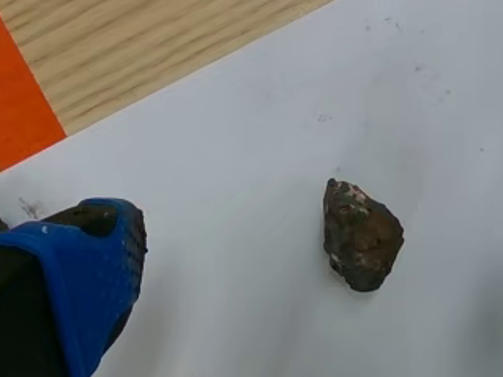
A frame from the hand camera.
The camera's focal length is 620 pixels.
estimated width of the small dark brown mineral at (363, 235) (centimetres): 1.8
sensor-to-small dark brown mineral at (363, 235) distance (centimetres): 14.5
